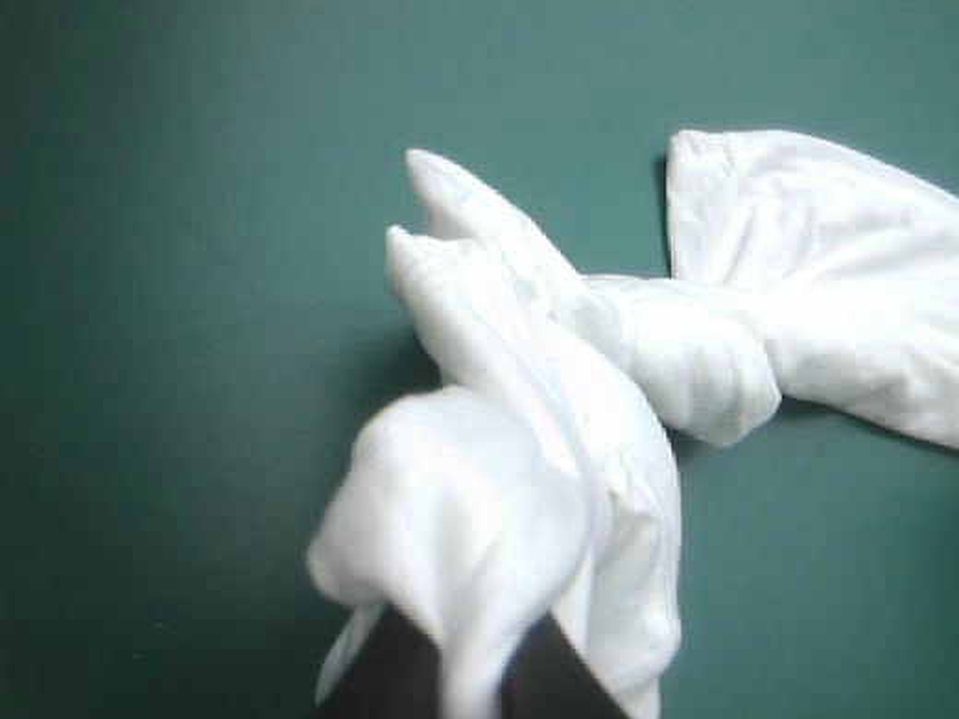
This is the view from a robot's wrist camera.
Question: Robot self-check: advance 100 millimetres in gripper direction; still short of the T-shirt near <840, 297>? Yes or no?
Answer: yes

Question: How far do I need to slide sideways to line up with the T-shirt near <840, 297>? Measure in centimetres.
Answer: Roughly 17.2 centimetres right.

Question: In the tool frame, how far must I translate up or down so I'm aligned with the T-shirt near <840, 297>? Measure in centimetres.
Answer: You'd move 3.4 centimetres down.

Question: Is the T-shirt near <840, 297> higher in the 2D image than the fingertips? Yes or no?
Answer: Yes.

